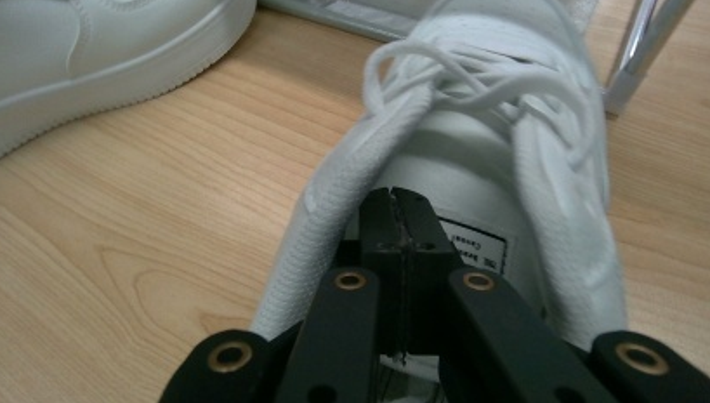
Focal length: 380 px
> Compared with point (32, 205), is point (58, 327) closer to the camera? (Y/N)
Y
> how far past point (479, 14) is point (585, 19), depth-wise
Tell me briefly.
It's 8.1 cm deeper.
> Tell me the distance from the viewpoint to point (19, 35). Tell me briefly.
Estimated at 19.6 cm.
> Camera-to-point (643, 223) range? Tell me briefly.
Close to 17.6 cm.
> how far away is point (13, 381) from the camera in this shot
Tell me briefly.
It's roughly 16.7 cm from the lens.
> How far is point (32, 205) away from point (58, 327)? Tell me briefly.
About 8.1 cm.
